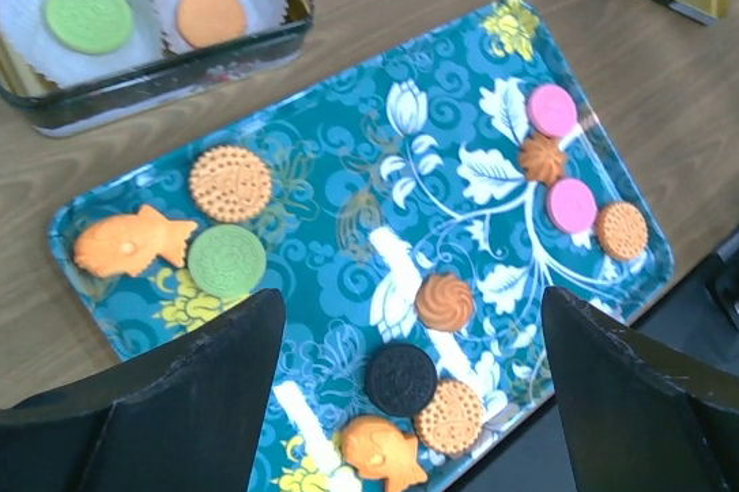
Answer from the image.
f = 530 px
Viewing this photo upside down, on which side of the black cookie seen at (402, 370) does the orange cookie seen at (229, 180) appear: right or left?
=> right
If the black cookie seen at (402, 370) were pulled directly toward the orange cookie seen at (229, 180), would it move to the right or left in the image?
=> left
